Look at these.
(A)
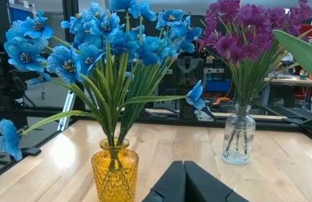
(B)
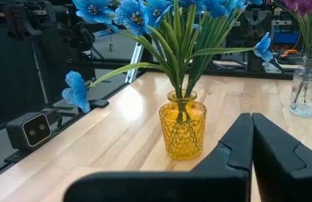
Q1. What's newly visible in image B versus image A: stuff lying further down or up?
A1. down

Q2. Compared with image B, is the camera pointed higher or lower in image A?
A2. higher

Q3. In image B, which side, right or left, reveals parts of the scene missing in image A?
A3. left

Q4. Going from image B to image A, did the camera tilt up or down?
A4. up

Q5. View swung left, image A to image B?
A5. yes

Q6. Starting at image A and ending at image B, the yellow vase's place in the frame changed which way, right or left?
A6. right

